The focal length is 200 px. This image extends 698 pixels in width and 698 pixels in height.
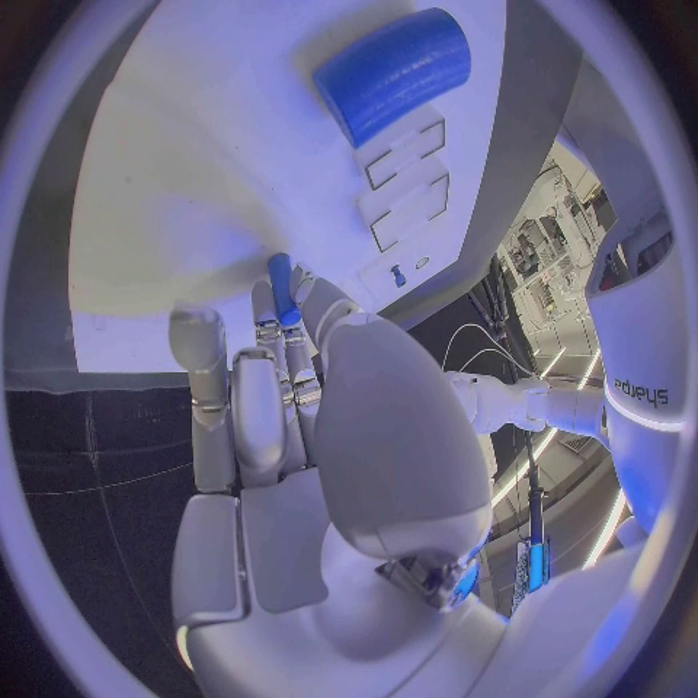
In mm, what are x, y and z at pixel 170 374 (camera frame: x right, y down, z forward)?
(-226, 28, 197)

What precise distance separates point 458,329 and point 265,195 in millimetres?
780

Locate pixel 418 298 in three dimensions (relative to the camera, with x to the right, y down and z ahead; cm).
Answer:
(17.1, -8.9, 41.7)

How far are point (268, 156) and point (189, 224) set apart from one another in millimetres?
53

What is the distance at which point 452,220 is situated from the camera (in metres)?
0.190

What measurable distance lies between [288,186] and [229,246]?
4.9 cm

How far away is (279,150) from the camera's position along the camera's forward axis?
75 millimetres

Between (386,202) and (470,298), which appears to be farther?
(470,298)

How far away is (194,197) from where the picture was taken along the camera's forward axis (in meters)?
0.070

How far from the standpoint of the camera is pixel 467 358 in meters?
0.698

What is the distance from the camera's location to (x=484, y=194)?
6.55 inches

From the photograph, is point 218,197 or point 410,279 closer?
point 218,197

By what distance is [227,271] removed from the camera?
4.87 inches

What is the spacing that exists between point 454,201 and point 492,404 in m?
0.352

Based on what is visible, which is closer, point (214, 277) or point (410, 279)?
point (214, 277)

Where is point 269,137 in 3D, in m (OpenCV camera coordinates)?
(-0.034, -0.079, 0.067)

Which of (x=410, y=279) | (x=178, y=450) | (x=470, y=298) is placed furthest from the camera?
(x=470, y=298)

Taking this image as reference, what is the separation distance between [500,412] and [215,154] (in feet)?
1.773

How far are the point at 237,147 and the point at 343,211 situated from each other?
8.2cm

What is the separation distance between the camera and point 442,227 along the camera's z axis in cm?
19.5

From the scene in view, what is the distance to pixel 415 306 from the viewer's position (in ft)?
1.525

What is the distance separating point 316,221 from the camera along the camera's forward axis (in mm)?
127

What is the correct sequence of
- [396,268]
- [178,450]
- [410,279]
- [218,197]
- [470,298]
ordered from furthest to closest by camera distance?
[470,298] > [178,450] > [410,279] > [396,268] > [218,197]
